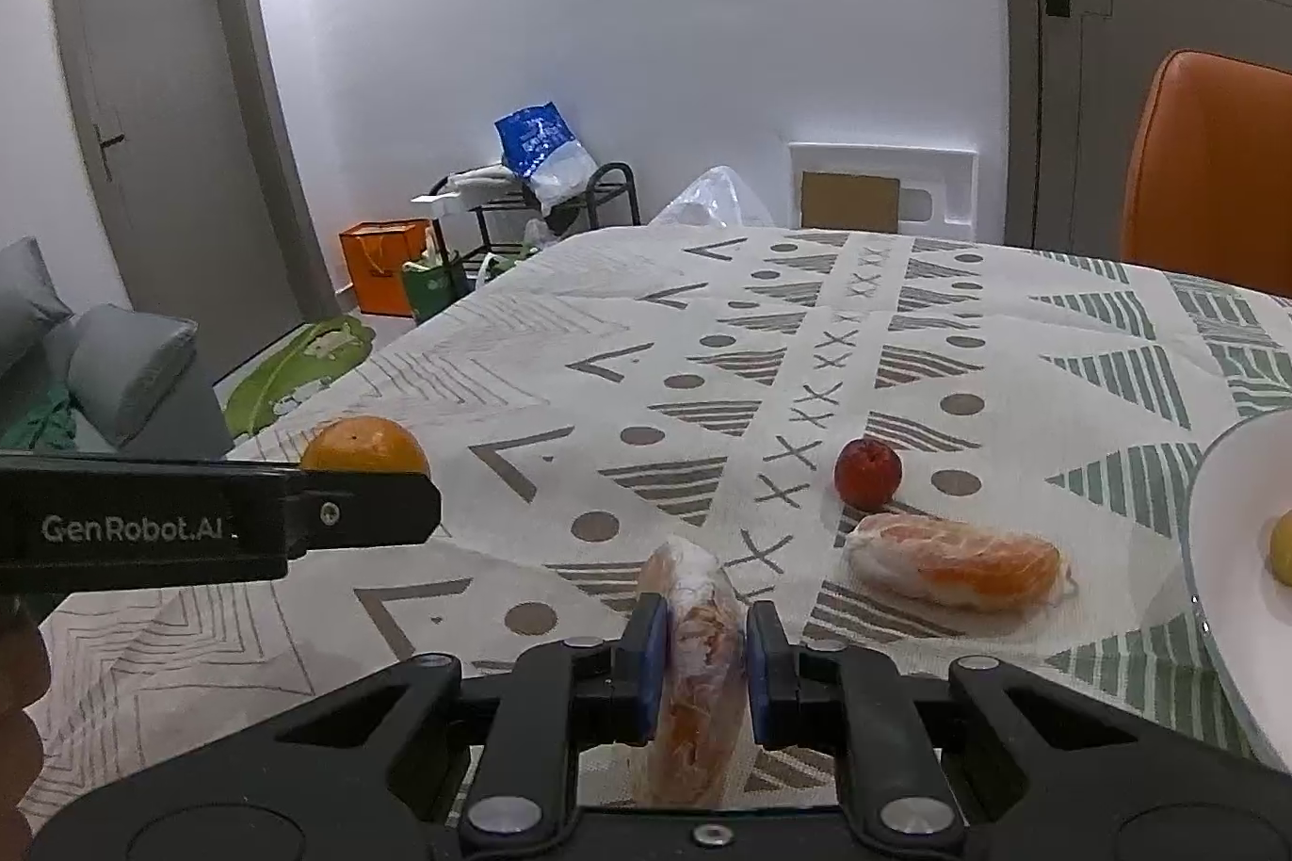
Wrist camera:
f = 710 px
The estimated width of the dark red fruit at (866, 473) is 2.3 centimeters.
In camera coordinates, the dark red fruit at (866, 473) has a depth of 23.8 centimeters.
